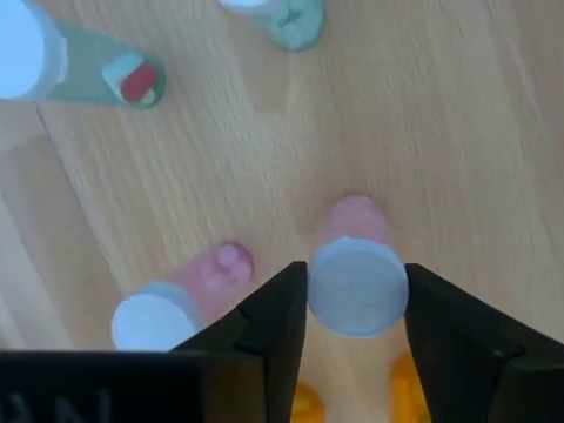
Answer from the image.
[request] Under 9 inches from my fingertips to the green bottles at (54,65)? Write 1 for yes and 0 for no.
[reply] 1
[request] Looking at this frame, how far are the fingertips from the pink bottle at (353,286), in inches?
[reply] 0.5 inches
